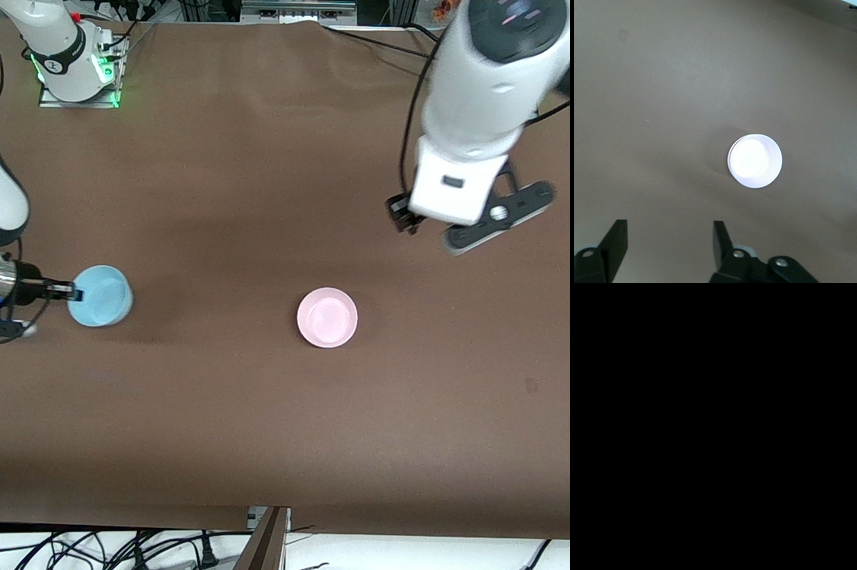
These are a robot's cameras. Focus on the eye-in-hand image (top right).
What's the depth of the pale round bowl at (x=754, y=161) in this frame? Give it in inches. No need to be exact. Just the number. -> 22
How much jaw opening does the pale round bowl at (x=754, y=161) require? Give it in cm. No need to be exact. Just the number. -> 12
